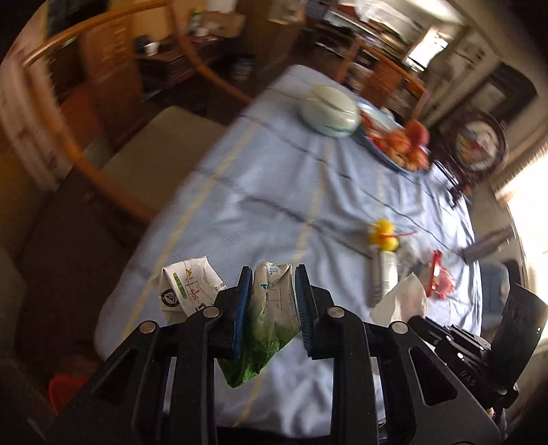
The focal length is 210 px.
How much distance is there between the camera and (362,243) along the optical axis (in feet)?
1.118

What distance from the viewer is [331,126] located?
40.6 centimetres

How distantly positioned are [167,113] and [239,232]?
678 mm

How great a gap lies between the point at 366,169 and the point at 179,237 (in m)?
0.413

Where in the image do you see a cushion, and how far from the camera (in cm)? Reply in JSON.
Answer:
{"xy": [154, 161], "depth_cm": 55.8}

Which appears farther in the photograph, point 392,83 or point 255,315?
point 392,83

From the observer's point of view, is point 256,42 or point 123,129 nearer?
point 123,129

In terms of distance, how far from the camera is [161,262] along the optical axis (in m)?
0.216

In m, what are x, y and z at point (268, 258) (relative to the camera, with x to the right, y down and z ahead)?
(-0.008, 0.051, 0.274)

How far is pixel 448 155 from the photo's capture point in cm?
51.5

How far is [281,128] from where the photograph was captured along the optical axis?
398mm

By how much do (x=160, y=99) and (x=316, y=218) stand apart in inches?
70.45

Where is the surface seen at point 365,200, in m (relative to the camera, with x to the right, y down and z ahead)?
(0.184, -0.039, 0.396)

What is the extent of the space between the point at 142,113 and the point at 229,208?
2.092ft

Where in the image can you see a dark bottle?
(490, 241)

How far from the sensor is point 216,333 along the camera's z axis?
0.226 feet

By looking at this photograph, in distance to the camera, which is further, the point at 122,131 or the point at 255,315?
the point at 122,131

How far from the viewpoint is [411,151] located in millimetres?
504

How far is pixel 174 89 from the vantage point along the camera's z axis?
143.5 centimetres

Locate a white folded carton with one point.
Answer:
(187,289)
